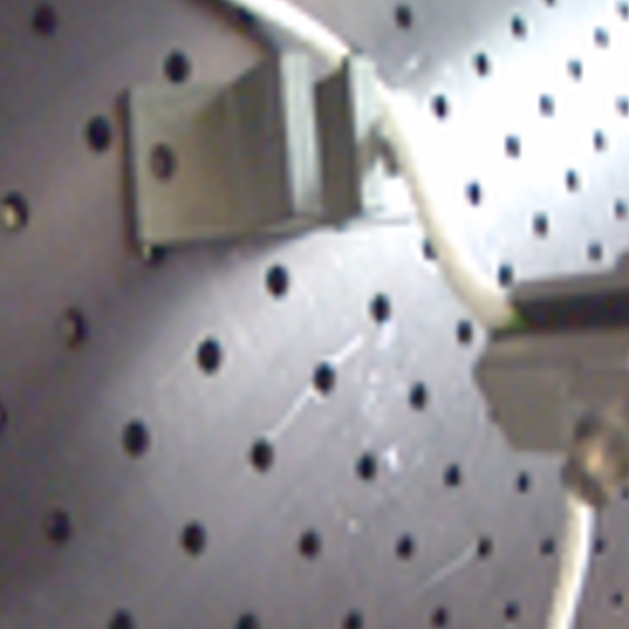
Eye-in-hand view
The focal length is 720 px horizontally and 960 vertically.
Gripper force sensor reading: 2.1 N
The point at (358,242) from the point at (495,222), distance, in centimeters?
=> 5.7 centimetres.
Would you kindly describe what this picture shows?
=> The picture is a blurry close-up of a shiny grey surface with rows of dark holes, where two grey metal fittings are mounted and whitish cabling runs past them.
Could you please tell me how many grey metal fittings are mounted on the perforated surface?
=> There are two grey metal fittings in view.
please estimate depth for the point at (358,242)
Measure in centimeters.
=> 20.6 centimetres.
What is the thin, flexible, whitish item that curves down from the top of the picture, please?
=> It appears to be a whitish cable.
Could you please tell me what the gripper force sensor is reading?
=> The gripper force sensor is reading 2.1 N.
